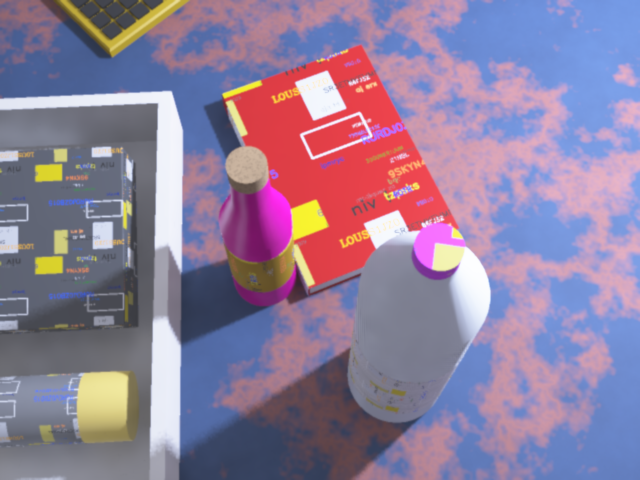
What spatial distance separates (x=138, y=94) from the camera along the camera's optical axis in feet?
2.670

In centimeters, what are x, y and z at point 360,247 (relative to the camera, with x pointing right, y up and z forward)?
(3.9, -0.7, 81.1)

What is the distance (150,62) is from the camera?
36.11 inches

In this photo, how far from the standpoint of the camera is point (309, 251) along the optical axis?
809mm

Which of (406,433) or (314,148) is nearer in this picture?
(406,433)

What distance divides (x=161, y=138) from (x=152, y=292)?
0.481 feet

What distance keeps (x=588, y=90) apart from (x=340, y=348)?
1.274ft

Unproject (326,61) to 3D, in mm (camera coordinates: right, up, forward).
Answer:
(7, 187, 892)

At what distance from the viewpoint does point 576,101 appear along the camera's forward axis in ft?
2.951

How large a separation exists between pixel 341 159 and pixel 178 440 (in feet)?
1.020

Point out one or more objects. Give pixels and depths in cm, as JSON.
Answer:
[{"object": "bottle", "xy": [257, 231], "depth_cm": 66.6}]

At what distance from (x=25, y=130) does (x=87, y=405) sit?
297mm

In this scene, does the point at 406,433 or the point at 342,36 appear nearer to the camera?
the point at 406,433

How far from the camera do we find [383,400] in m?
0.699

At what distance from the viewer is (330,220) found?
2.695 ft

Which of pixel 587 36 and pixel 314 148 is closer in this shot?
pixel 314 148

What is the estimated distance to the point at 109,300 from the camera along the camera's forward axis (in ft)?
2.433

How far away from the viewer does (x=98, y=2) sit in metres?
0.927
